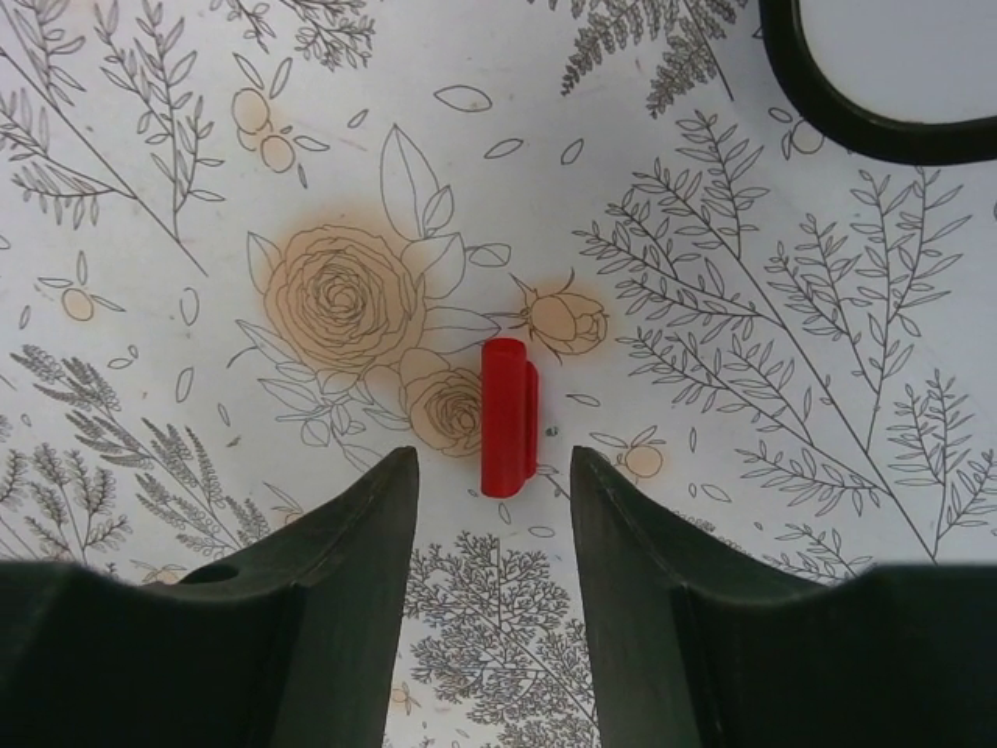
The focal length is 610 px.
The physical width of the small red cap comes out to 0.014 meters.
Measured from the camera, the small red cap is 0.152 meters away.
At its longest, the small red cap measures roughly 0.042 meters.
